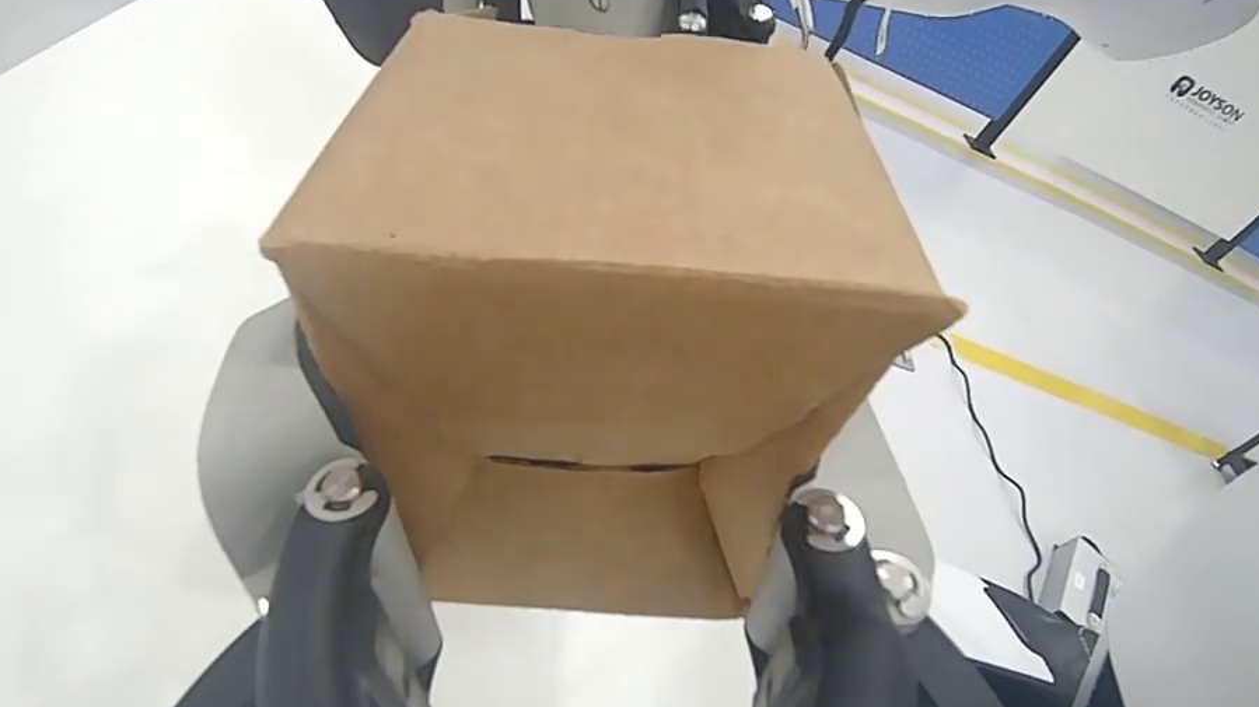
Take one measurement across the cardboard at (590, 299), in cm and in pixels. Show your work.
Actual size ≈ 8.0 cm
Edges: (346, 118), (813, 464)
Size in the image = sqrt((813 - 346)^2 + (464 - 118)^2) = 581 px
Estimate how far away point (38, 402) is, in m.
0.283
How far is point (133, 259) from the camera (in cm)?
35.0
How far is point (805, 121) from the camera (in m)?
0.100
